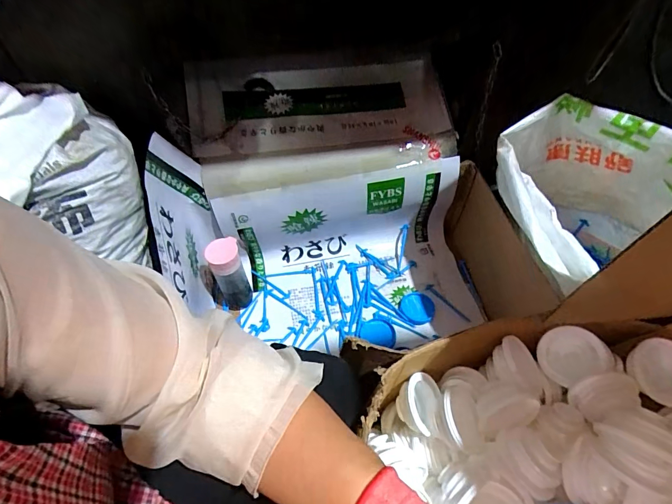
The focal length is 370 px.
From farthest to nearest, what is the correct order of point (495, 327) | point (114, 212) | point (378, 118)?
1. point (378, 118)
2. point (114, 212)
3. point (495, 327)

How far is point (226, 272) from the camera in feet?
2.41

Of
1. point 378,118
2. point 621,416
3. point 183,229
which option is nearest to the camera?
point 621,416

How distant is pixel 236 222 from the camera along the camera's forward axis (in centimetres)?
80.6

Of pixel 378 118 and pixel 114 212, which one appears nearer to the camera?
pixel 114 212

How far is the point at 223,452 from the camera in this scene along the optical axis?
0.28 metres

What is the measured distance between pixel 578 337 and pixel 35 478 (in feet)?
1.80

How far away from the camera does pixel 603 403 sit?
0.42 metres

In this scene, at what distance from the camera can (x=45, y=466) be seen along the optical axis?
0.23m

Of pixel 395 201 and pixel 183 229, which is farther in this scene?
pixel 395 201

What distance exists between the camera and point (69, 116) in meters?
0.49

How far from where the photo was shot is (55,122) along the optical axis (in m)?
0.48

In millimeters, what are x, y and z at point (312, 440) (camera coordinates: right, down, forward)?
(-17, 138, 271)

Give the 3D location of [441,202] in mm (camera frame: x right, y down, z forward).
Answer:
(261, -122, 915)

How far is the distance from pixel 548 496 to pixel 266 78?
2.616 ft

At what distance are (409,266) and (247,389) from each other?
27.44 inches

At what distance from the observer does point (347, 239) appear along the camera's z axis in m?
0.94

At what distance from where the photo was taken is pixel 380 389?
399mm

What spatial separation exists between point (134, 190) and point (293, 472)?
495mm

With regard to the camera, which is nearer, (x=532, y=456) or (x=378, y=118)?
(x=532, y=456)

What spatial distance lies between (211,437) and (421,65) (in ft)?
2.78

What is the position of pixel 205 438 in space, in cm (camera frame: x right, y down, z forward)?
(-9.9, 14.2, 28.1)

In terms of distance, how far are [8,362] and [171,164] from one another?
533 millimetres
